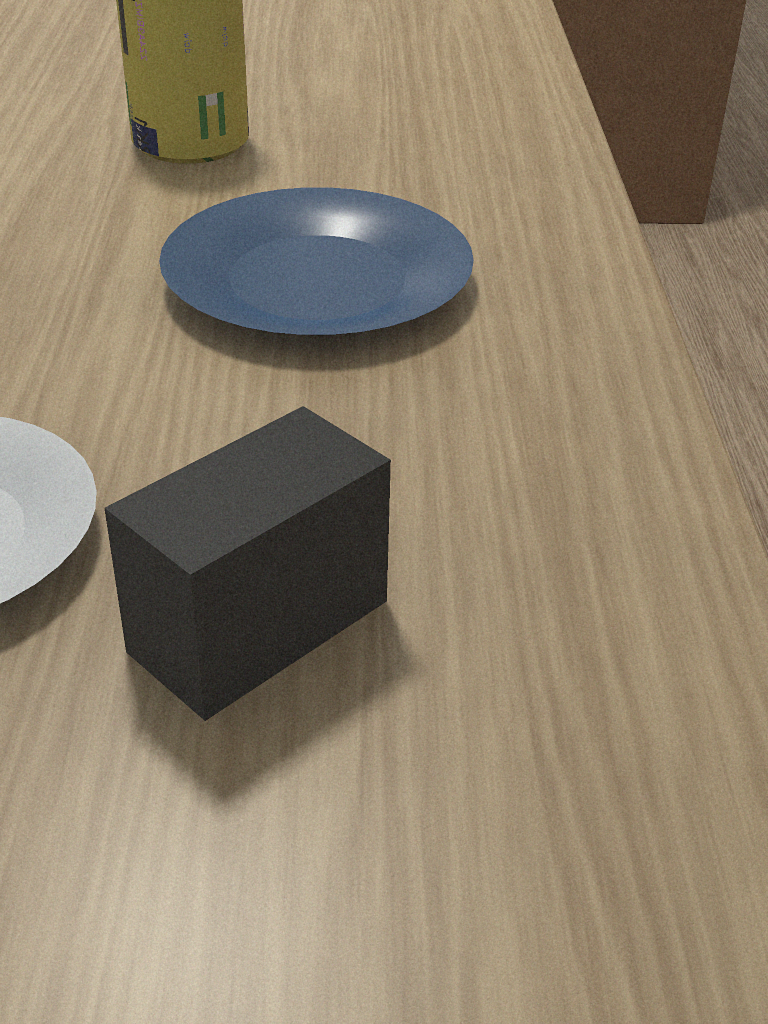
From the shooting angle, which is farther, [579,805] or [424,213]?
[424,213]

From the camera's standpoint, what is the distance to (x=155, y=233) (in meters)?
0.816

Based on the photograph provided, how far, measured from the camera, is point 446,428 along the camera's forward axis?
2.142 feet

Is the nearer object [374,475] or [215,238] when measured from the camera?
[374,475]

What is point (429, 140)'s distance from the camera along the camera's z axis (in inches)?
37.06

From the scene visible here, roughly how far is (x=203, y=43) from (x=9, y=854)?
58.9 cm

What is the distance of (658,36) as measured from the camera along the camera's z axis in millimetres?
2074

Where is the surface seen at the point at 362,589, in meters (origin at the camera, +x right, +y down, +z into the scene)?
(-0.009, 0.032, 0.532)

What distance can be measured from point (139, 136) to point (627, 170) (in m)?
1.485

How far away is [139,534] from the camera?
46.4cm

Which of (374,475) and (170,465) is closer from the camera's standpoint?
(374,475)

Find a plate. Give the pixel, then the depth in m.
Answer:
[316, 261], 0.782 m

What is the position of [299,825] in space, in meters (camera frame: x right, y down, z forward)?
(-0.030, 0.112, 0.458)

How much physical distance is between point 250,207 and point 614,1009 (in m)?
0.562

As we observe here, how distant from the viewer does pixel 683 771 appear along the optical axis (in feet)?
1.576

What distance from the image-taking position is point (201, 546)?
46.0 cm

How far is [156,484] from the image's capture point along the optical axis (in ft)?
1.600

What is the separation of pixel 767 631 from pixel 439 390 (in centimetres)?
22.5
